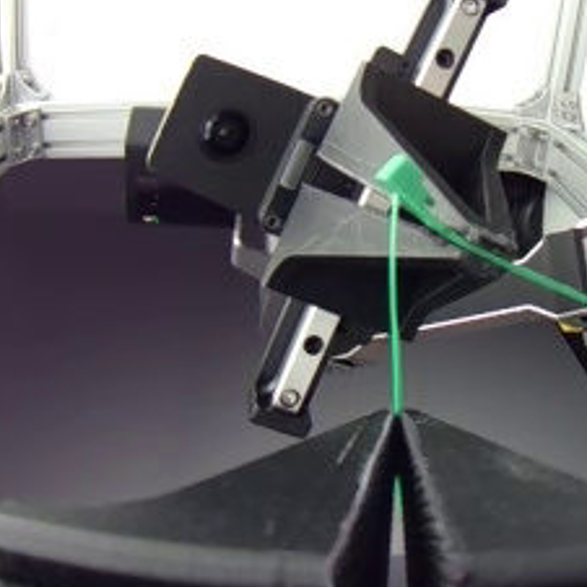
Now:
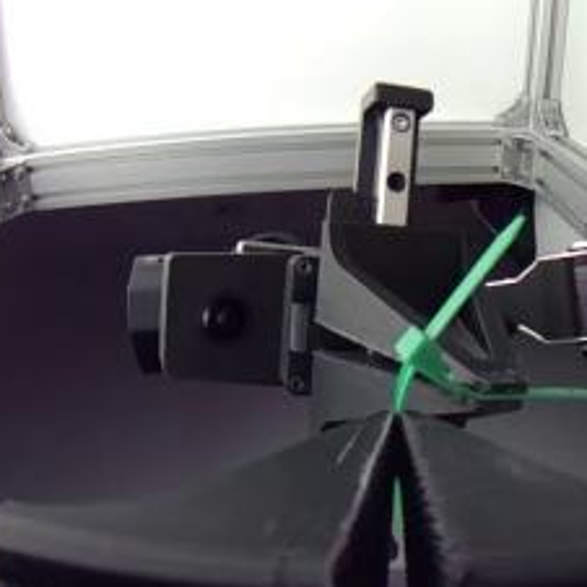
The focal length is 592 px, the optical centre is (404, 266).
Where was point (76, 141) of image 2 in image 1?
[91, 94]
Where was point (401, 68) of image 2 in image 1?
hidden
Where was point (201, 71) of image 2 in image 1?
[224, 33]
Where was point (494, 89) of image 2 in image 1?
[517, 81]
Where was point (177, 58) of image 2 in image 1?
[202, 18]
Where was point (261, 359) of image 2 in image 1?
moved
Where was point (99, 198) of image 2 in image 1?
[111, 151]
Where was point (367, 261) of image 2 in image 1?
moved
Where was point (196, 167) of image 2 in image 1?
hidden
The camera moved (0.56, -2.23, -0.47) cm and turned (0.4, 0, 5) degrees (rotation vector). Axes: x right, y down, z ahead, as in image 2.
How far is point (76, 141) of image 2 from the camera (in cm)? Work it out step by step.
Match in image 1: (91, 94)
Lens distortion: too large to triangulate
Depth ≈ 69.2 cm
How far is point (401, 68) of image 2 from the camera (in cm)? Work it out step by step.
Match in image 1: hidden, so can't triangulate
Depth ≈ 74.5 cm
